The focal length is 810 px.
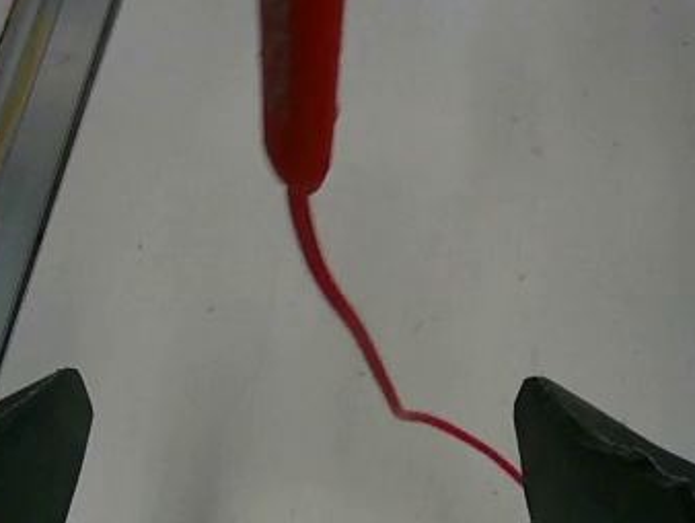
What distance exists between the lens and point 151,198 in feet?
1.090

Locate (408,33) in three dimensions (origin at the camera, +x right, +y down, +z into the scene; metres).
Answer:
(0.029, -0.110, 0.397)

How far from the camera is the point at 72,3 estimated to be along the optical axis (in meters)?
0.360

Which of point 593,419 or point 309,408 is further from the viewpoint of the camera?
point 309,408

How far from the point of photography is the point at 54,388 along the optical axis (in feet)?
0.440

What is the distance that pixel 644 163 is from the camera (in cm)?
40.5

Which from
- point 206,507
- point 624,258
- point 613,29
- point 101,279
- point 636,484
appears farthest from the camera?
point 613,29

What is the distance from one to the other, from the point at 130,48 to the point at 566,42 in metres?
0.218

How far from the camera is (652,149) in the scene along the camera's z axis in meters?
0.410

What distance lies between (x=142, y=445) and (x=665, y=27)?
1.142 ft

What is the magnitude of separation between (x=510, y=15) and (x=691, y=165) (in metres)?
0.119

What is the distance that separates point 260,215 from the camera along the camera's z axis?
0.342 m

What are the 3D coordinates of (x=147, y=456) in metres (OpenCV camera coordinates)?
(-0.074, 0.072, 0.294)

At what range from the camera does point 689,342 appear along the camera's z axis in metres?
0.372

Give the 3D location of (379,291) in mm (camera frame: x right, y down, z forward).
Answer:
(13, 13, 343)

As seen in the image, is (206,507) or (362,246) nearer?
(206,507)

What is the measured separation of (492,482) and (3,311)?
0.203 m

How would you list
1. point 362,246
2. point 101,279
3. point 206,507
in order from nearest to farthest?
point 206,507, point 101,279, point 362,246

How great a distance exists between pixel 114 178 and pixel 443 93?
159 millimetres

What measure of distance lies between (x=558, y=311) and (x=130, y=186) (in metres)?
0.193

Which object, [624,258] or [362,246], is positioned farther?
[624,258]

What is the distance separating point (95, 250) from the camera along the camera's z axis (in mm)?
318

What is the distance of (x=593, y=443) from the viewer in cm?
11.1
